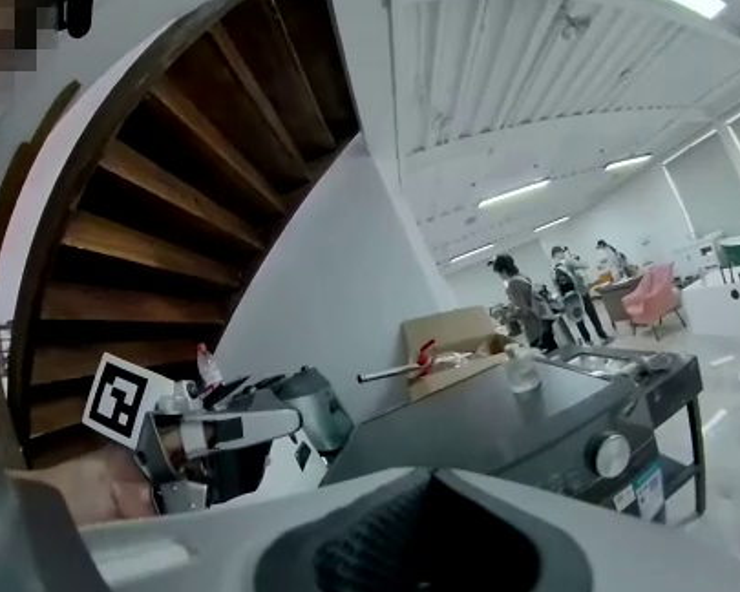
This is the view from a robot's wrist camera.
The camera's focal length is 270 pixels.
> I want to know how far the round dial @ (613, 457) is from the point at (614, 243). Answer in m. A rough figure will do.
approx. 6.2 m
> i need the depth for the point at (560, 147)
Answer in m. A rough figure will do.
approx. 3.0 m
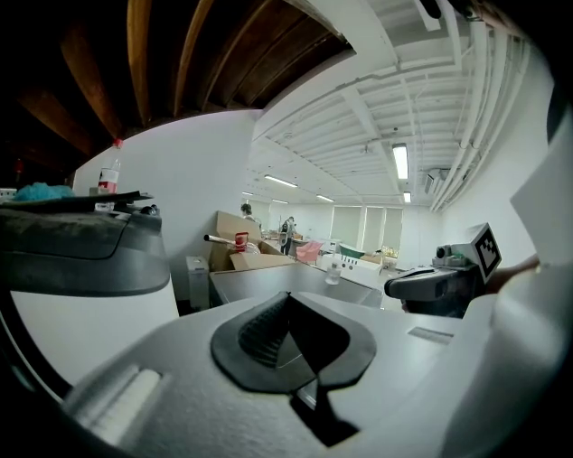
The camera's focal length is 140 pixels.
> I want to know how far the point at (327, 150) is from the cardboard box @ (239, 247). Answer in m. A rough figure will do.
approx. 2.6 m
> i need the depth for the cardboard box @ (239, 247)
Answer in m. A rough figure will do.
approx. 0.9 m
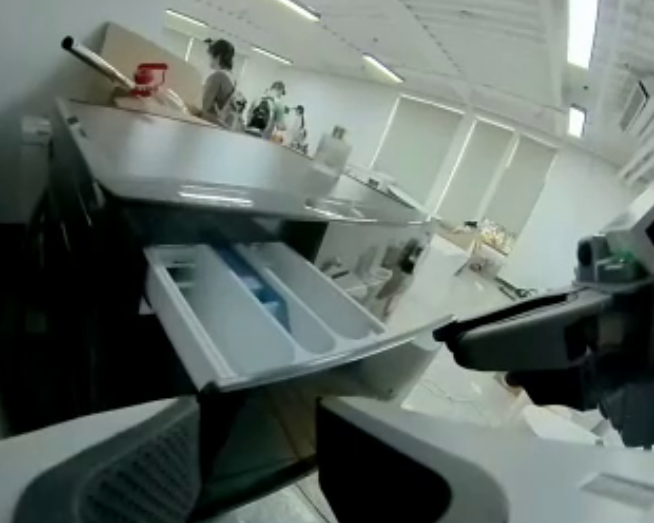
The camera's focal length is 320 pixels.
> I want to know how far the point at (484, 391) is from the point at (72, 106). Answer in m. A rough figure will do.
approx. 2.9 m
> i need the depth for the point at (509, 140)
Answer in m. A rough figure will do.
approx. 5.3 m
